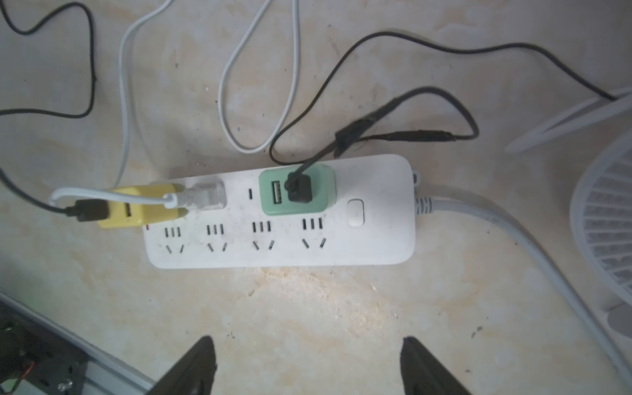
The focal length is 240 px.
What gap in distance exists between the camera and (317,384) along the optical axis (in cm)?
22.6

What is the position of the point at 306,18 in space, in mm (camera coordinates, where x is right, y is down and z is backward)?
(-8, -131, -189)

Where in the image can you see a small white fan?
(618, 218)

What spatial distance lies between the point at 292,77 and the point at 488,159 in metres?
0.160

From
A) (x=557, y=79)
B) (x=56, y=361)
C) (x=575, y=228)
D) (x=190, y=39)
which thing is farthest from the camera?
(x=56, y=361)

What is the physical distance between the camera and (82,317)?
0.276 meters

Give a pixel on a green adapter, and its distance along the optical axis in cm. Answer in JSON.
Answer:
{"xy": [321, 197], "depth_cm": 13.4}

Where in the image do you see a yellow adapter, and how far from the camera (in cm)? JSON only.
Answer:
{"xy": [136, 207], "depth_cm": 15.8}

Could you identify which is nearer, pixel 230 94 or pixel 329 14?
pixel 329 14

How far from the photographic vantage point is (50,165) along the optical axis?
0.255 metres

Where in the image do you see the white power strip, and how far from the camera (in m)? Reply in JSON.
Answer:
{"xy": [278, 251], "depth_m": 0.188}

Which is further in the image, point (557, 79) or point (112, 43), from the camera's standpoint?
point (112, 43)

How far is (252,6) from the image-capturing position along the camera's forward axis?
0.195 meters

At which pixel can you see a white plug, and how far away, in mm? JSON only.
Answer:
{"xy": [208, 197], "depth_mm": 177}

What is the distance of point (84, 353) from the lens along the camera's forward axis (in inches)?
10.88

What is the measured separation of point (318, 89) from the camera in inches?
7.64

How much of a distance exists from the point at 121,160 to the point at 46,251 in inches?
6.24

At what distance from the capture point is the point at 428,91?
0.180m

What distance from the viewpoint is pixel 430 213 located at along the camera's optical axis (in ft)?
0.622

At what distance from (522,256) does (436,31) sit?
0.545 ft

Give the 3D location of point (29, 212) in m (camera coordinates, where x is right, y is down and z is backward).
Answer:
(-0.336, 0.016, -0.269)

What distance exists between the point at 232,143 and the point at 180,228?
81mm
